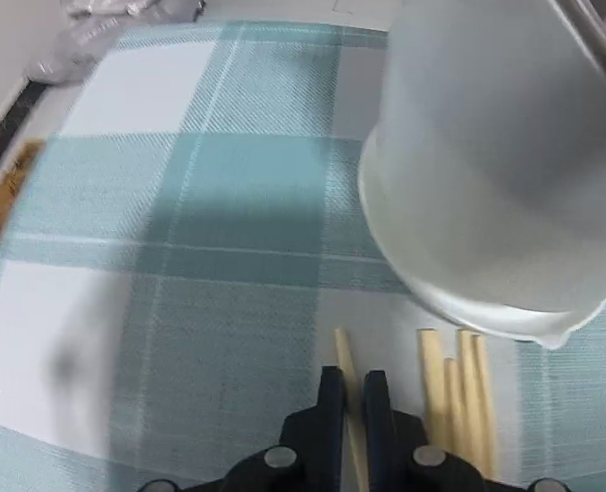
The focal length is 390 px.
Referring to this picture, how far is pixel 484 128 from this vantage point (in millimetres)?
66

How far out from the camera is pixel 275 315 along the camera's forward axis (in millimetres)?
135

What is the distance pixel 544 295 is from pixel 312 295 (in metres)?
0.078

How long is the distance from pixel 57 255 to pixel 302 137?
4.73 inches

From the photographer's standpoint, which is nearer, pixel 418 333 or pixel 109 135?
pixel 418 333

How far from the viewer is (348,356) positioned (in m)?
0.127

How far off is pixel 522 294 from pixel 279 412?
0.280 ft

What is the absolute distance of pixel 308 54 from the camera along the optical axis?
0.199m

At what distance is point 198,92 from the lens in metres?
0.186

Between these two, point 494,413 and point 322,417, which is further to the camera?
point 494,413

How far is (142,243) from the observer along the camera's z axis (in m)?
0.148

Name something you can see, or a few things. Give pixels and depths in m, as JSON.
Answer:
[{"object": "single pale chopstick", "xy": [341, 346], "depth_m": 0.129}, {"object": "teal checked tablecloth", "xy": [159, 298], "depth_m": 0.138}, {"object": "white utensil holder", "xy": [508, 140], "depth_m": 0.062}]

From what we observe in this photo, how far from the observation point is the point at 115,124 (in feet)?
0.586

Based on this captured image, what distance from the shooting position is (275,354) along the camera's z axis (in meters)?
0.128

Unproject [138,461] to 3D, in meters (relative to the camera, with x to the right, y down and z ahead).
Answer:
(-0.059, 0.072, 0.111)

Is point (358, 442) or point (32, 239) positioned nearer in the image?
point (358, 442)

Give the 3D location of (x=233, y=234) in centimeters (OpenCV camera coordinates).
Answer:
(-2.7, -0.4, 14.9)

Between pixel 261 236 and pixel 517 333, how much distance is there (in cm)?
10.2
